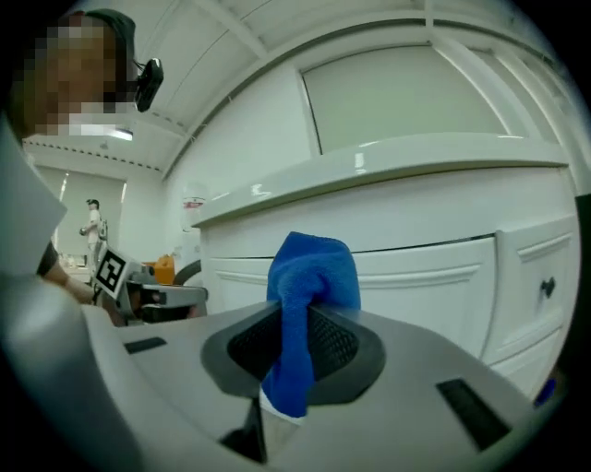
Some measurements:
Q1. Depth estimate for the spot at pixel (415, 233), please. In inches, please.
A1. ~5.8 inches

Q2. Please give distance of the cloth located at (311, 277) from the spot at pixel (295, 306). In inches, please.
A2. ~1.0 inches

Q3. Estimate depth: the spot at pixel (222, 264). In inches, please.
A3. ~12.1 inches

Q4. farther from camera: the cloth located at (311, 277) than the spot at pixel (383, 186)? (yes/no)
A4. no

